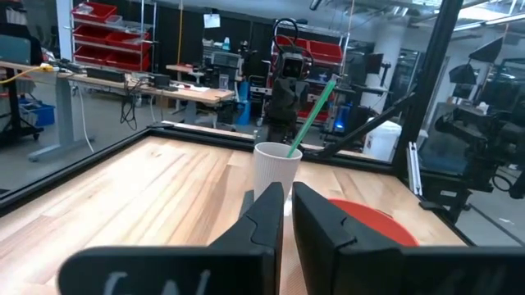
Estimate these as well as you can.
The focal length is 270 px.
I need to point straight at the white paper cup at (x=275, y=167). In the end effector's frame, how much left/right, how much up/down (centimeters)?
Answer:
0.6 to the right, then 12.2 down
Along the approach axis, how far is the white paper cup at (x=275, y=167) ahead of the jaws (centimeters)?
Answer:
30.8
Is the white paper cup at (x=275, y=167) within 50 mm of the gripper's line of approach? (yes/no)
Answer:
No
